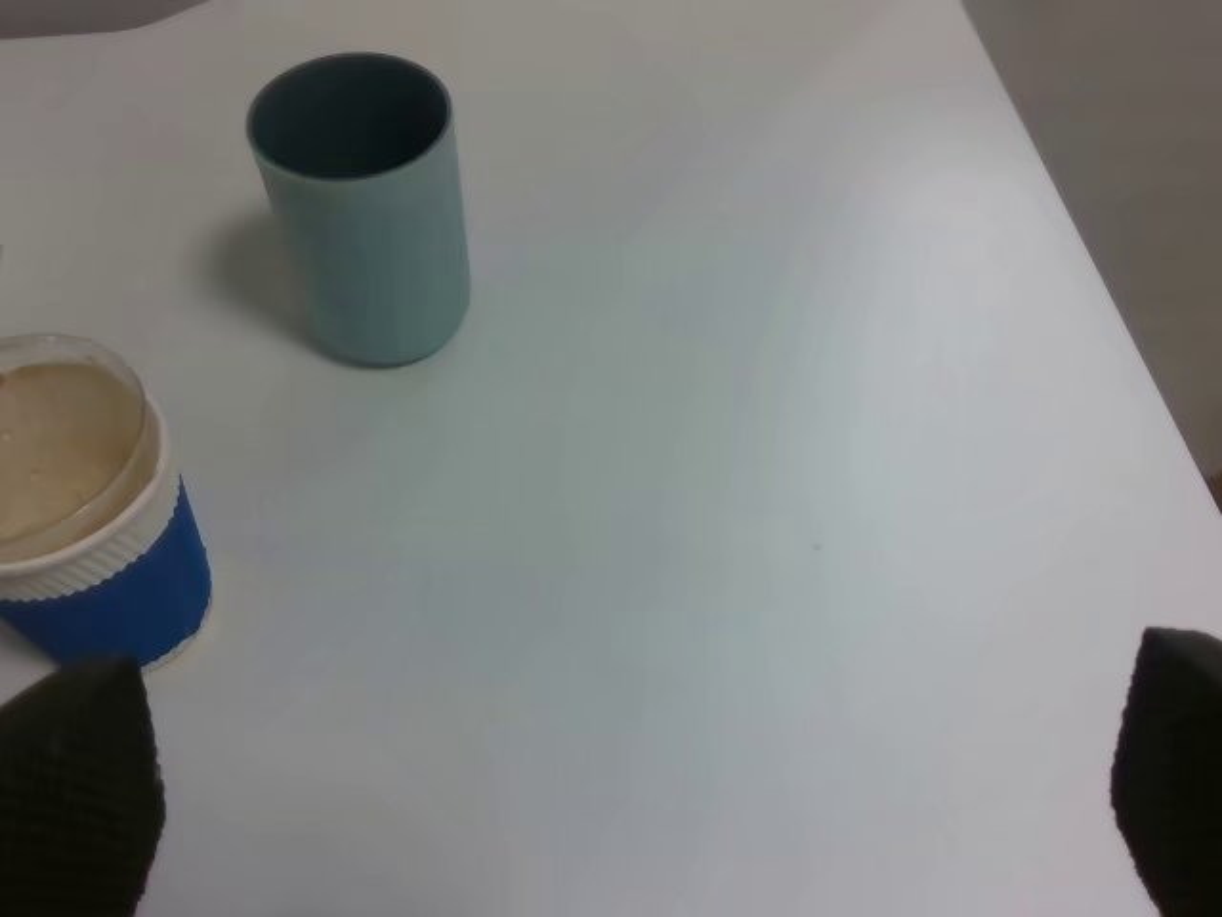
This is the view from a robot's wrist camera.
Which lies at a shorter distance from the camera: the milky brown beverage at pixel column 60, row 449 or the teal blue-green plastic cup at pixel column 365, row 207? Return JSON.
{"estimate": "milky brown beverage"}
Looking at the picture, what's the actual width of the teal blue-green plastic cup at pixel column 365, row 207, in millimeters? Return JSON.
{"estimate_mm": 64}
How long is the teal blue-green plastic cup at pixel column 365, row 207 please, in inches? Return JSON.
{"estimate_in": 4.4}
